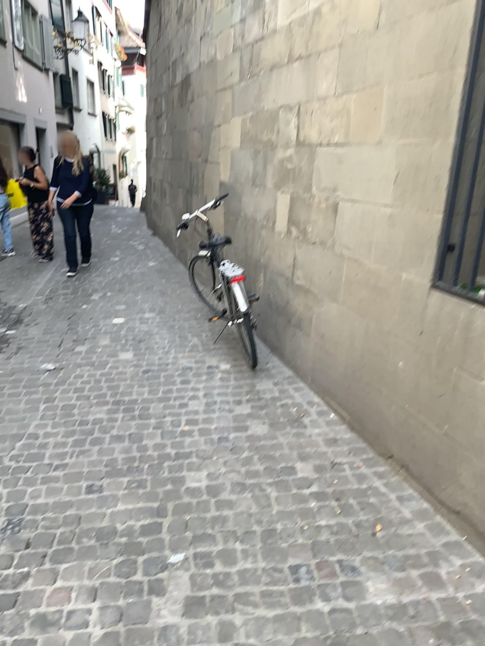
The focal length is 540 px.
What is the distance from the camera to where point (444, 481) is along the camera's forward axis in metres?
2.30

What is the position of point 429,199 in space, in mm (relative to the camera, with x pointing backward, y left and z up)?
(-2354, -820, 509)

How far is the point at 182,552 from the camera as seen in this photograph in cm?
207

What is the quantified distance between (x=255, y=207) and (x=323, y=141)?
135 centimetres

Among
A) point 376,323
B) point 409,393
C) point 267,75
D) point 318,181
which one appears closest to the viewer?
point 409,393

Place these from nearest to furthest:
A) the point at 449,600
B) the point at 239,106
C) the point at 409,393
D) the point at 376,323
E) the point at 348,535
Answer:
the point at 449,600 < the point at 348,535 < the point at 409,393 < the point at 376,323 < the point at 239,106

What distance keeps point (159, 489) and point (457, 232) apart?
5.61 feet

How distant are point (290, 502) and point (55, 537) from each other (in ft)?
3.21

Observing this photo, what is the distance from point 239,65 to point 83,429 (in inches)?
142

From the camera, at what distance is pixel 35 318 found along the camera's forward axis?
16.0 feet

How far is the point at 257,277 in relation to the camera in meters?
4.56

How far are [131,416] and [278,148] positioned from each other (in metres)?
2.21

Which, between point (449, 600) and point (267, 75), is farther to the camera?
point (267, 75)

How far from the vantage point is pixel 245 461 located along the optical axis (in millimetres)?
2648

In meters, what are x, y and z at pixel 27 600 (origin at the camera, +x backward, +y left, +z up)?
(-1.87, 0.74, -0.99)

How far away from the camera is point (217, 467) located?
8.56 feet

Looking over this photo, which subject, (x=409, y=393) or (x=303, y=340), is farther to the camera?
(x=303, y=340)

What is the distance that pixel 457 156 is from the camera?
7.14ft

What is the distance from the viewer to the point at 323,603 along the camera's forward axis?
1841 millimetres

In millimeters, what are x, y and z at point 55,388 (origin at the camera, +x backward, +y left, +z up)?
(-3463, 1194, -467)

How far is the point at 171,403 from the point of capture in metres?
3.23

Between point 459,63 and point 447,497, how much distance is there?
5.83 ft

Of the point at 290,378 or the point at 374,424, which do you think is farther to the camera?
the point at 290,378
